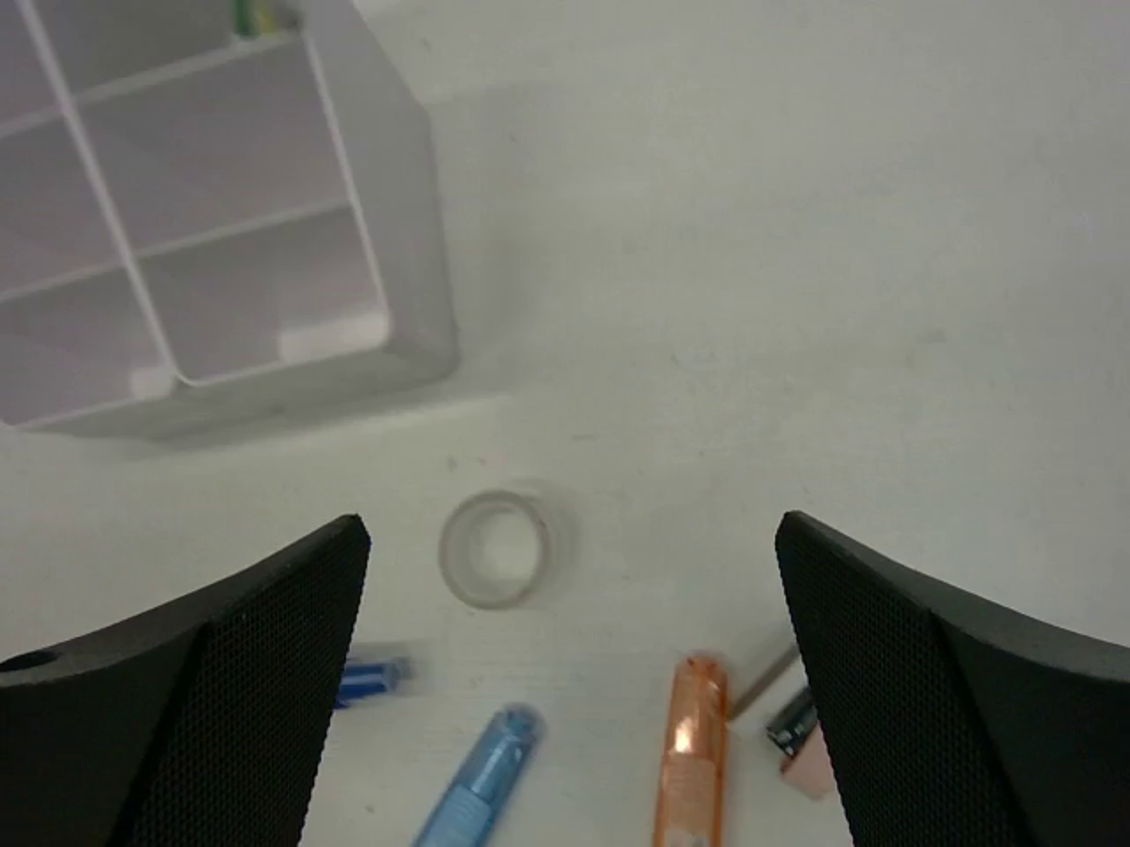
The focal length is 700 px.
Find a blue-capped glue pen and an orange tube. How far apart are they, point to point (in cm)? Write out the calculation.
Blue-capped glue pen: at (468, 810), depth ≈ 29.0 cm
Orange tube: at (693, 777), depth ≈ 27.2 cm
Offset across the image ≈ 9.4 cm
Depth offset = 29.0 - 27.2 = 1.8 cm
Distance = √(offset across the image² + depth offset²) = √(9.4² + 1.8²) = 9.6 cm
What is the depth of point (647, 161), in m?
0.315
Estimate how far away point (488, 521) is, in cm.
30.6
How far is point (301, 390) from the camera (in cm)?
30.7
